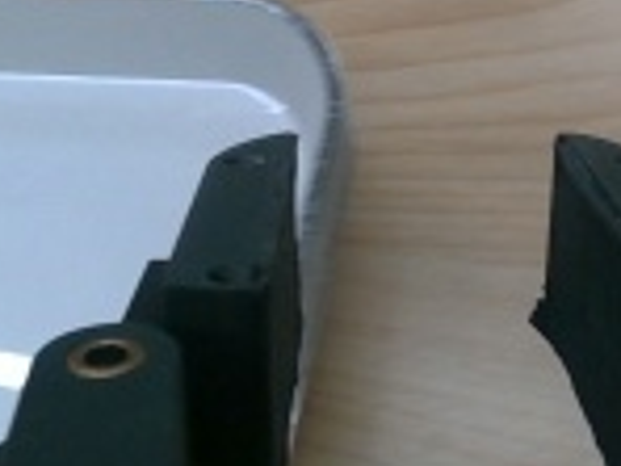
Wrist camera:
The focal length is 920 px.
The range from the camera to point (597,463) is 5.5 in.
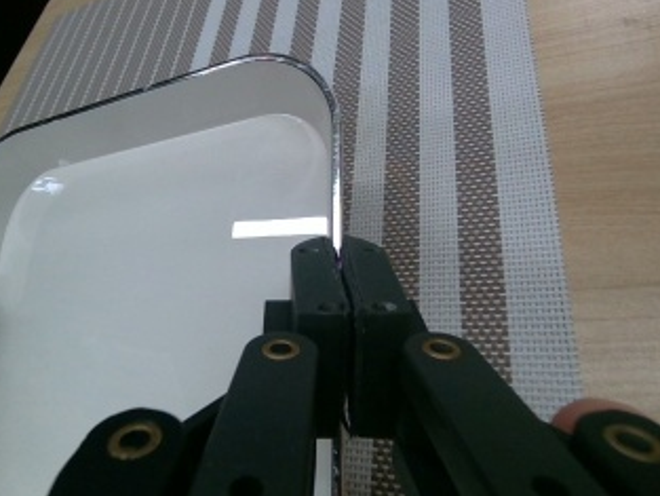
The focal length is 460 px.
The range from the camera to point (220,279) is 6.1 in.
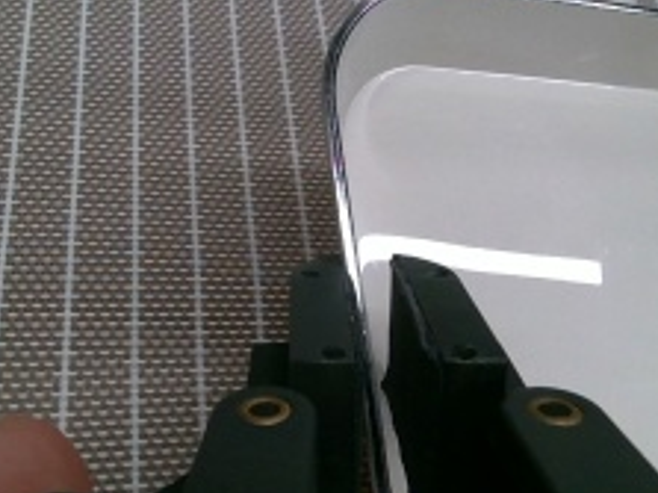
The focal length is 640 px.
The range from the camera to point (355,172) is 5.6 in.
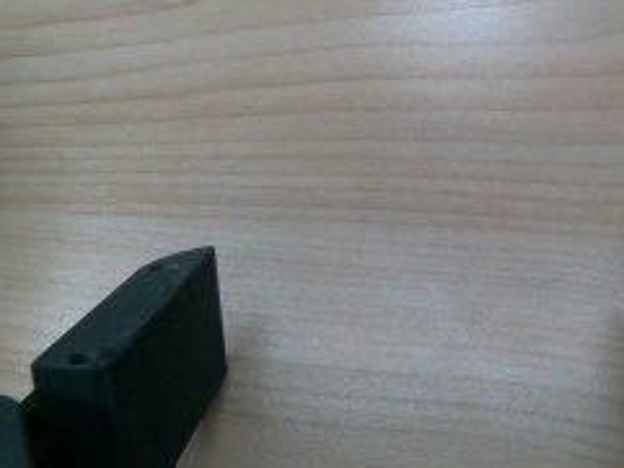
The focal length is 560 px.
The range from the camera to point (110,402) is 2.5 in.
